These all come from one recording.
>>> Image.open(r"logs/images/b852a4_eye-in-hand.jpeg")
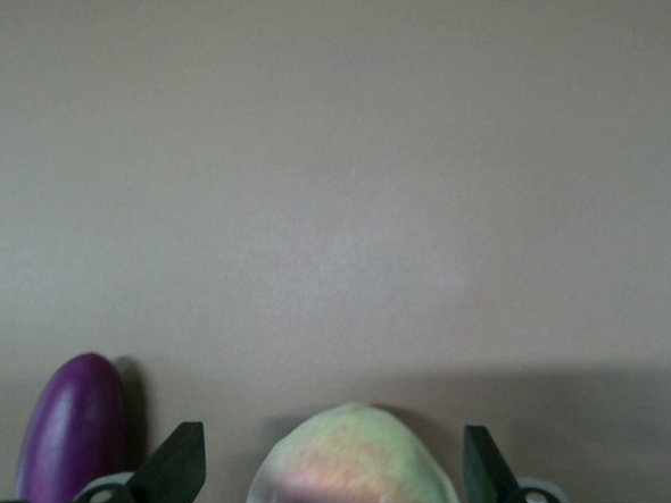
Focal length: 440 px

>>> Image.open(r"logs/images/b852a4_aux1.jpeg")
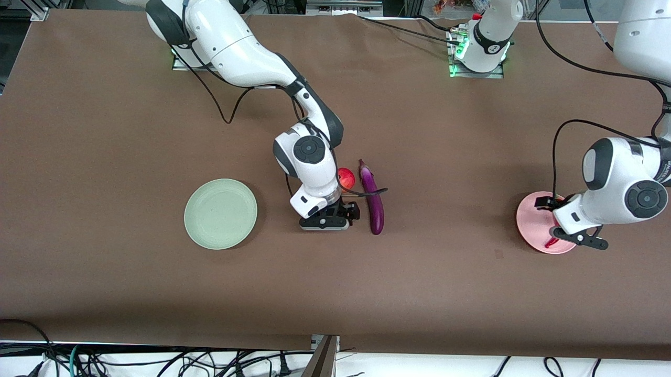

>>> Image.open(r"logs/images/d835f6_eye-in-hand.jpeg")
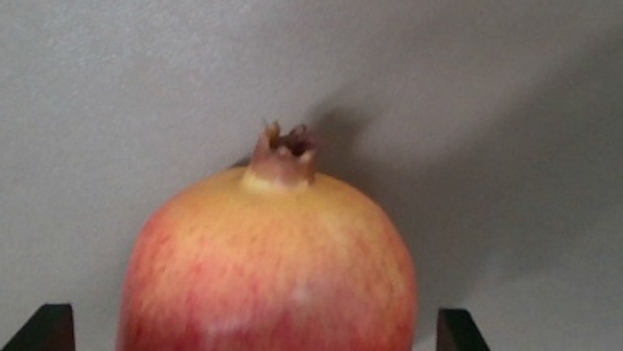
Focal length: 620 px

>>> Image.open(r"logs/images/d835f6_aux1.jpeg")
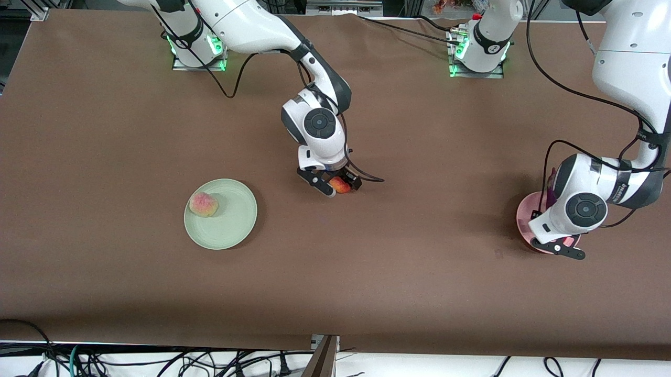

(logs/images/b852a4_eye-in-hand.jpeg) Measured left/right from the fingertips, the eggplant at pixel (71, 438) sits 0.11 m left.
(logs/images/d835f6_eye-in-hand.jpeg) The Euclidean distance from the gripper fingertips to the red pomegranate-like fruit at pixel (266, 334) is 0.04 m.
